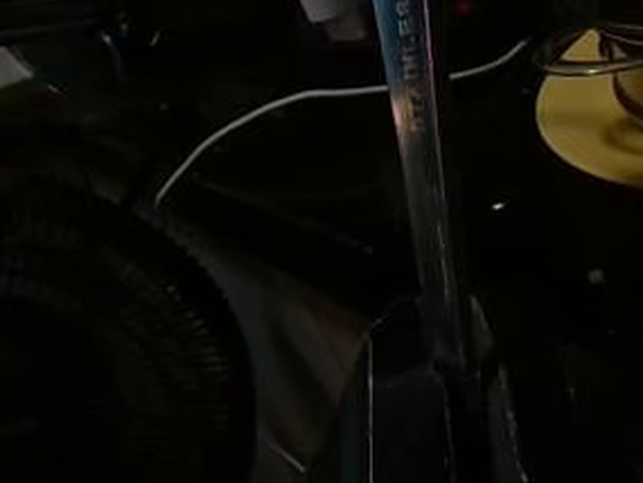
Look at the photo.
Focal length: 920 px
<question>Say the depth of the point at [16, 141].</question>
<answer>approximately 28.9 cm</answer>
<question>depth check: the point at [377, 344] vs the point at [626, 183], which is farther</question>
<answer>the point at [626, 183]</answer>
<question>What's the depth to the point at [420, 459]?</question>
<answer>approximately 7.4 cm</answer>
<question>How far is the point at [632, 28] located from the point at [450, 441]?</question>
<answer>approximately 22.0 cm</answer>
